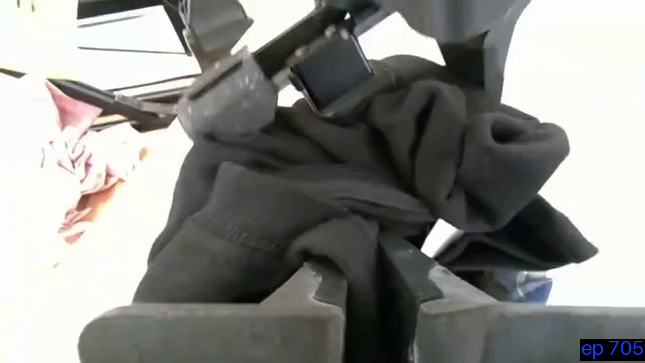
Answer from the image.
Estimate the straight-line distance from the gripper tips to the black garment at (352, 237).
Distance from the fingertips to the black garment at (352, 237): 1.0 inches.
